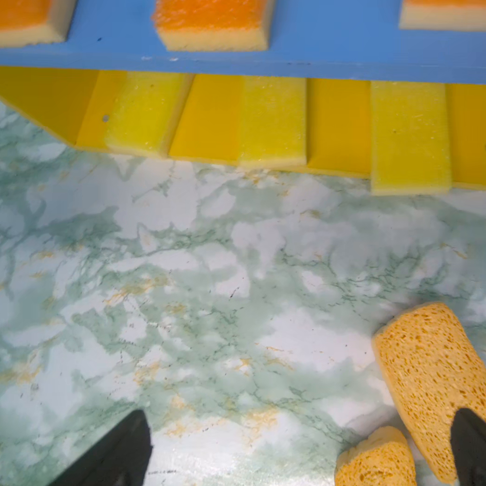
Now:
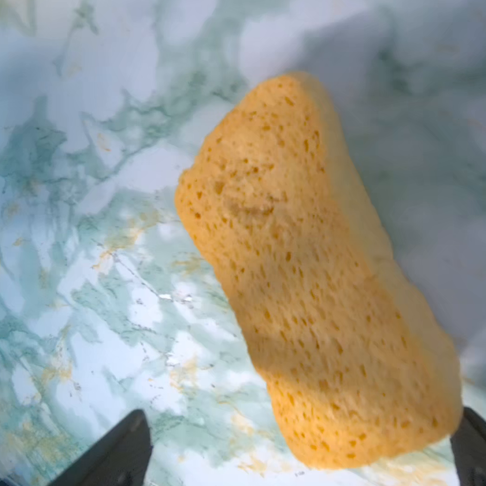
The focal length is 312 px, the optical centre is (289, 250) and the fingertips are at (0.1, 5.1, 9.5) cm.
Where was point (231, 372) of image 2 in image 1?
[181, 369]
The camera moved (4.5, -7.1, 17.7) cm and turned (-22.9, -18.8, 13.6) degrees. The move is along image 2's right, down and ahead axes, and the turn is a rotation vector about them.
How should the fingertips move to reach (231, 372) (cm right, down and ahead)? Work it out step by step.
Match in image 1: (181, 369)
Lens distortion: small
Corrected for the turn = (181, 369) rotated by (22.9, 18.8, -13.6) degrees = (305, 245)
Parallax in y = 245 - 372 = -127 px
Pixels from centre = 245 - 250 = -5 px
Depth = (focal length * move down - pixels from centre * move ahead) / parallax = (312 * (-7.1) - (-5) * 17.7) / (-127) = (-2215.2 - (-88.5)) / (-127) = -2126.7 / (-127) = 16.7 cm
Right of the camera: about -3.1 cm
Down from the camera: about 6.1 cm
Offset = (right, down, depth) - fingertips = (-3.1, 6.1, 16.7) - (0.1, 5.1, 9.5) = (-3.2, 1.0, 7.2) cm
Is that point where the fingertips would close? no
